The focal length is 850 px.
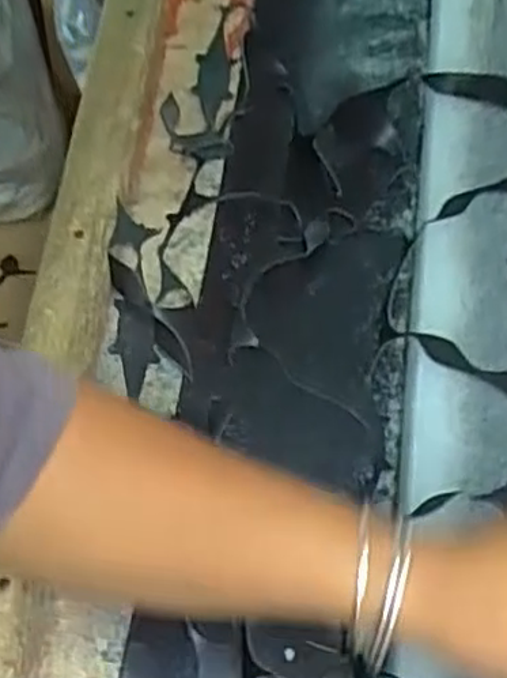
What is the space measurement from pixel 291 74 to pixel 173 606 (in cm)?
44.4

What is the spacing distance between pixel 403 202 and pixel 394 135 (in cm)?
4.9

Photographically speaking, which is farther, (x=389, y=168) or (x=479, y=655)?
(x=389, y=168)

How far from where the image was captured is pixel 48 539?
0.343 meters

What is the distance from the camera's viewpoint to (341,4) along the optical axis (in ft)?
2.402

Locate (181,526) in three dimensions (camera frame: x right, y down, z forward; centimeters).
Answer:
(-3.0, 7.7, 34.1)

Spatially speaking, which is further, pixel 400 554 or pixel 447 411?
pixel 447 411

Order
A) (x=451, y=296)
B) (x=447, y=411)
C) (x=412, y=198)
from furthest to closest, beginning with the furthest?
(x=412, y=198) > (x=451, y=296) > (x=447, y=411)

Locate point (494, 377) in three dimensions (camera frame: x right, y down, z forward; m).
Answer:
(0.142, 0.026, 0.525)

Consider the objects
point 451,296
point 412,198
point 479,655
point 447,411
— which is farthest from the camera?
point 412,198

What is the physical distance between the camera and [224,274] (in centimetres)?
57.2

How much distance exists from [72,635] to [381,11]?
1.779 ft

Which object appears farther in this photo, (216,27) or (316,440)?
(216,27)

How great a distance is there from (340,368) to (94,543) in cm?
25.2

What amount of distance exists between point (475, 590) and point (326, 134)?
0.377 meters

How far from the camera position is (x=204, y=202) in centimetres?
59.7

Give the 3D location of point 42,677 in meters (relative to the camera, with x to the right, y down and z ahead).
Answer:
(-0.112, 0.179, 0.419)

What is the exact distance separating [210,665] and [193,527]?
0.141m

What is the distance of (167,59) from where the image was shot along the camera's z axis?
2.163 feet

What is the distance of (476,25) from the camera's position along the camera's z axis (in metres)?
0.705

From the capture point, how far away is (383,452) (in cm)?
53.1

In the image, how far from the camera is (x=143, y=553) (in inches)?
13.50

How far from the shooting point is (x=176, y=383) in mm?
529
